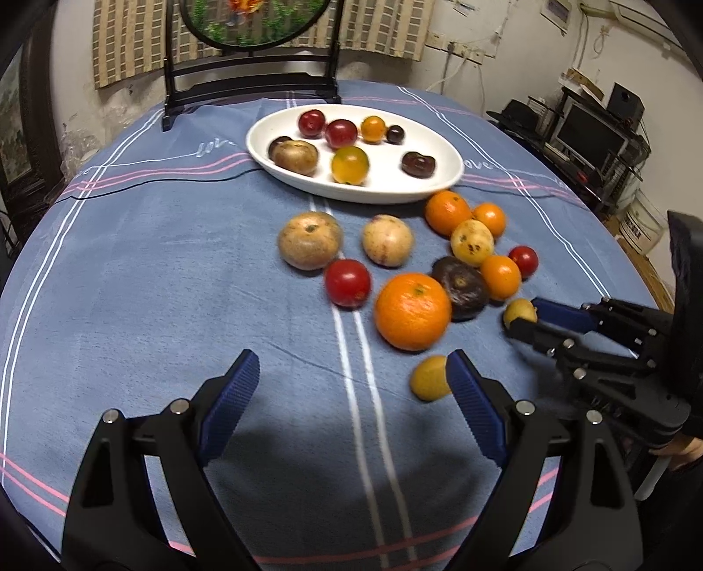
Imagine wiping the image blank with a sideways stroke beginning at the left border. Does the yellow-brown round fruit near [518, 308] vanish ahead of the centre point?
No
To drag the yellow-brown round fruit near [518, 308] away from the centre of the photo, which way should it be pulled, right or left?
Right
